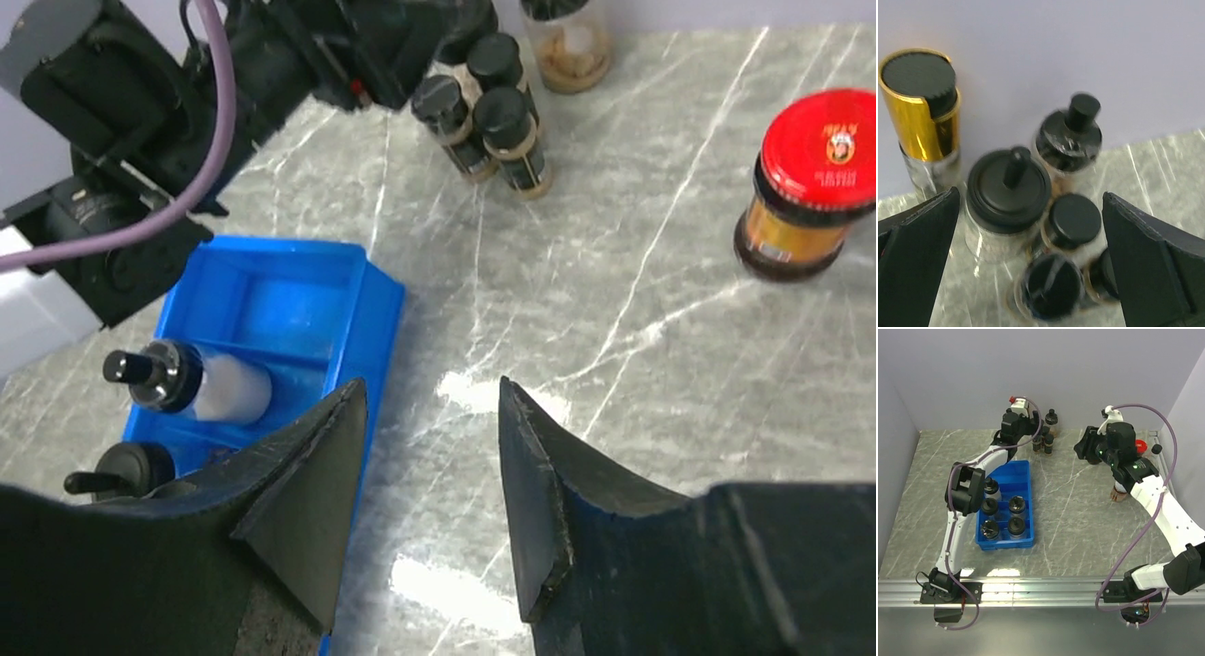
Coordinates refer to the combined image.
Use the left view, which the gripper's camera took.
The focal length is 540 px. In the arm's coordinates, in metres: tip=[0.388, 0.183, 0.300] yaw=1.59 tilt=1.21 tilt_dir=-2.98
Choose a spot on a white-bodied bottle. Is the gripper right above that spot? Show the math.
White-bodied bottle: at (207, 387)
Going straight down, the gripper lands at: (584, 458)
Gap right in the image ≈ -0.285 m
Gap up in the image ≈ 0.057 m
Image right, in the arm's axes = (cos(yaw), sin(yaw)) = (cos(1.59), sin(1.59)) = (-0.019, 1.000)
Image up, in the arm's axes = (-sin(yaw), cos(yaw)) = (-1.000, -0.019)
Move = gap right × image right + gap up × image up = -0.285 × (-0.019, 1.000) + 0.057 × (-1.000, -0.019) = (-0.052, -0.286) m
Target = tip + move = (0.388, 0.183) + (-0.052, -0.286) = (0.336, -0.103) m
Length of the move = √((-0.052)² + (-0.286)²) = 0.291 m
Lined up (within 0.02 m)? 0.291 ≥ 0.02, so no
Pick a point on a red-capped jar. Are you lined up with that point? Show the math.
Red-capped jar: at (816, 177)
Going straight down, the gripper lands at: (584, 458)
Gap right in the image ≈ 0.144 m
Gap up in the image ≈ 0.125 m
Image right, in the arm's axes = (cos(yaw), sin(yaw)) = (cos(1.59), sin(1.59)) = (-0.019, 1.000)
Image up, in the arm's axes = (-sin(yaw), cos(yaw)) = (-1.000, -0.019)
Move = gap right × image right + gap up × image up = 0.144 × (-0.019, 1.000) + 0.125 × (-1.000, -0.019) = (-0.128, 0.142) m
Target = tip + move = (0.388, 0.183) + (-0.128, 0.142) = (0.260, 0.325) m
Length of the move = √((-0.128)² + 0.142²) = 0.191 m
Lined up (within 0.02 m)? 0.191 ≥ 0.02, so no
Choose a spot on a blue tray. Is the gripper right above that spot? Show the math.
Blue tray: at (296, 294)
Going straight down, the gripper lands at: (584, 458)
Gap right in the image ≈ -0.265 m
Gap up in the image ≈ 0.163 m
Image right, in the arm's axes = (cos(yaw), sin(yaw)) = (cos(1.59), sin(1.59)) = (-0.019, 1.000)
Image up, in the arm's axes = (-sin(yaw), cos(yaw)) = (-1.000, -0.019)
Move = gap right × image right + gap up × image up = -0.265 × (-0.019, 1.000) + 0.163 × (-1.000, -0.019) = (-0.158, -0.268) m
Target = tip + move = (0.388, 0.183) + (-0.158, -0.268) = (0.230, -0.085) m
Length of the move = √((-0.158)² + (-0.268)²) = 0.311 m
Lined up (within 0.02 m)? 0.311 ≥ 0.02, so no
